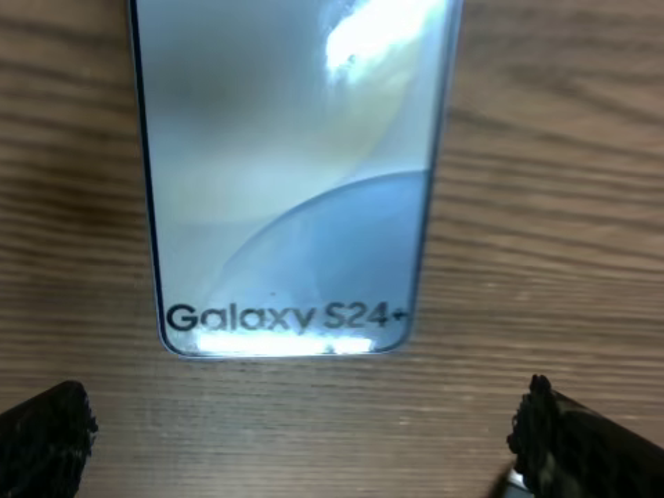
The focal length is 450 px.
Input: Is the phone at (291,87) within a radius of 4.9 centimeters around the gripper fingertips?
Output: Nope
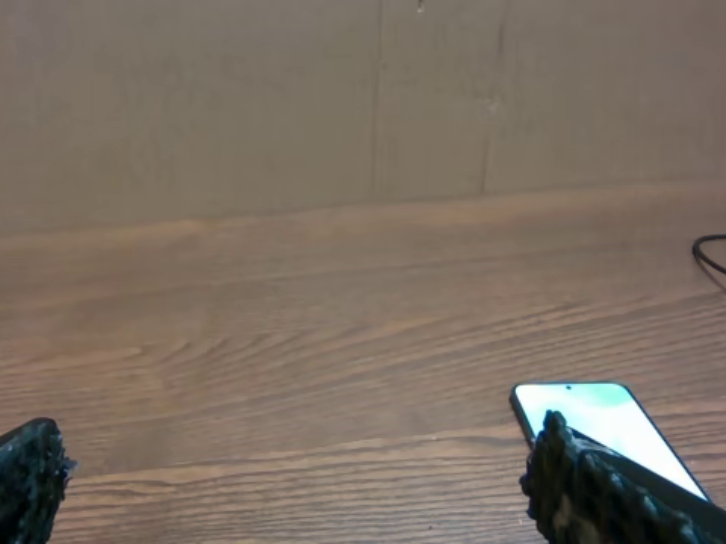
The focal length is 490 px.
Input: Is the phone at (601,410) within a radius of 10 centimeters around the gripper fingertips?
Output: Nope
